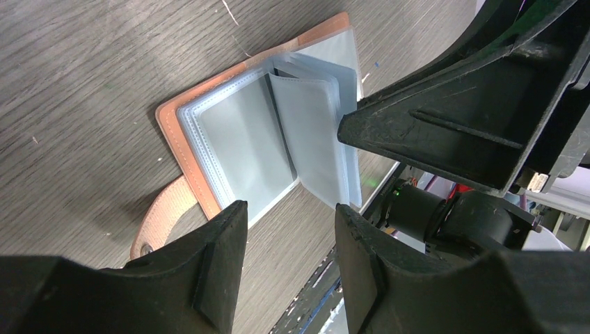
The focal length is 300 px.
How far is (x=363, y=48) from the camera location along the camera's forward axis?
0.253 m

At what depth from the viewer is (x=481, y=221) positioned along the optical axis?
0.309 m

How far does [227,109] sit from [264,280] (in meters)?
0.165

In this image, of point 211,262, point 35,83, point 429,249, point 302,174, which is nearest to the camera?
point 211,262

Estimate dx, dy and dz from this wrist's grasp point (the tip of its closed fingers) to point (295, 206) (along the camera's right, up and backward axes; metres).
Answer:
(0.003, -0.014, -0.110)

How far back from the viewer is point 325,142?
165 mm

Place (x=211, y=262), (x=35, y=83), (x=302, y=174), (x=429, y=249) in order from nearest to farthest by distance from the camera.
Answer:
(x=211, y=262) < (x=35, y=83) < (x=302, y=174) < (x=429, y=249)

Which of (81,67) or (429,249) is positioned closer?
(81,67)

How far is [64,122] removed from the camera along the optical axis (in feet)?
0.393

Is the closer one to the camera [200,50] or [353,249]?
[353,249]

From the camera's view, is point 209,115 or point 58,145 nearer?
point 58,145

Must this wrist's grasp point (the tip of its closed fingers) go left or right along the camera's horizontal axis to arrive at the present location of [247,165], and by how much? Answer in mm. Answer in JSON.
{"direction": "left", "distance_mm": 27}

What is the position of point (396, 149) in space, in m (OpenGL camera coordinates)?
(0.049, 0.010, -0.146)

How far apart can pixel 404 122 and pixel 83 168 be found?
14.6 centimetres

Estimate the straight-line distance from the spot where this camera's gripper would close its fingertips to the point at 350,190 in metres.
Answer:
0.045

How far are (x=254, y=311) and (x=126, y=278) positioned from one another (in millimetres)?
252

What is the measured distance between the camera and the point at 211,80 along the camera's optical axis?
0.158m

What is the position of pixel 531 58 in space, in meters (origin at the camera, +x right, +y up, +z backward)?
(0.097, 0.045, -0.122)

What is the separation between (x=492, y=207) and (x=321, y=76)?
271 millimetres

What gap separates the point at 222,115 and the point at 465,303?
0.144 metres

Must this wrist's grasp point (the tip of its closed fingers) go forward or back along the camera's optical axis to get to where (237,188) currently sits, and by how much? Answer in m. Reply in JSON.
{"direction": "forward", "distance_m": 0.037}

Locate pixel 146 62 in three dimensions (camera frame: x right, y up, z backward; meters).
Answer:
(-0.067, 0.048, -0.135)

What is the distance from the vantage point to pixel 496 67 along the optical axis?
0.421 feet

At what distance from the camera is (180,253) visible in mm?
82

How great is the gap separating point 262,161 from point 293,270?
14.7 cm

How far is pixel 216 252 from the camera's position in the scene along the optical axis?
0.293ft

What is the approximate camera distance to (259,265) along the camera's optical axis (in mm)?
251
